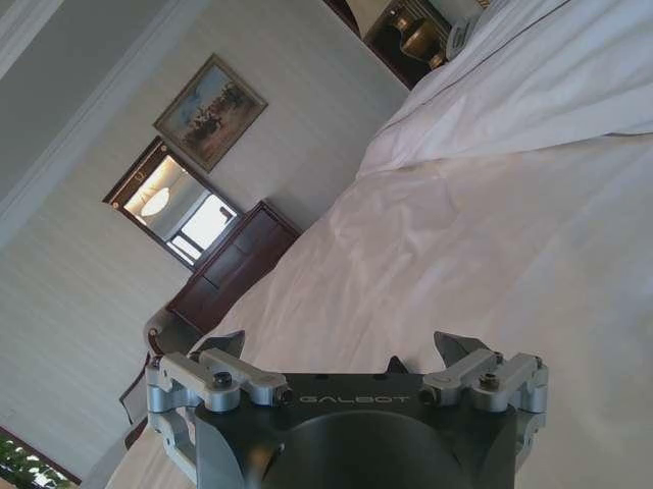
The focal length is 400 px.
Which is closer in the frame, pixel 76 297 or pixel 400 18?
pixel 400 18

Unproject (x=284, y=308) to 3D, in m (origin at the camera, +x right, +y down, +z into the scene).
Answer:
(-0.084, 0.134, 0.891)

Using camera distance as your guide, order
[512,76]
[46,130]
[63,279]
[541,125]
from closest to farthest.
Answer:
[541,125] < [512,76] < [46,130] < [63,279]

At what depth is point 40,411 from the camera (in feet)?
11.958

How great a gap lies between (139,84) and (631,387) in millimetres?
3798

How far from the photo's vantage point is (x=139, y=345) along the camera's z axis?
362.5 centimetres

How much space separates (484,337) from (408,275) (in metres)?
0.190

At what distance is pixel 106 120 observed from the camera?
10.838 ft

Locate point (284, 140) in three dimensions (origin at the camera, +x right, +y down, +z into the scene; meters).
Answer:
(-0.327, -0.934, 3.452)

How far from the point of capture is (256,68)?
3.343 meters

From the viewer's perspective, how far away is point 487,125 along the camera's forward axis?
1.669 ft

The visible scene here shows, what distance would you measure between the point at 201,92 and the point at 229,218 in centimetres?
108.3

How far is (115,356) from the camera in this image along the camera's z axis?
3.629m

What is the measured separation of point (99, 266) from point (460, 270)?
375.3 centimetres

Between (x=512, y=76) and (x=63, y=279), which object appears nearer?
(x=512, y=76)

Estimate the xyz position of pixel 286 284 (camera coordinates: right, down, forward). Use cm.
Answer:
(-9.7, 9.9, 108.0)

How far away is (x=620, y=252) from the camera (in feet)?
0.841

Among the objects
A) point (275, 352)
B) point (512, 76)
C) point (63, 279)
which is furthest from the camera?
point (63, 279)

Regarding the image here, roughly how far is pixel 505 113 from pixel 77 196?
3740 mm

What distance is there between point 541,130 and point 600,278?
0.723 ft

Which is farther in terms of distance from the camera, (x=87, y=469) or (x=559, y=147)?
(x=87, y=469)

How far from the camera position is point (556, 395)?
227 millimetres

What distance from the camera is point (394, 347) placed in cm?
39.9
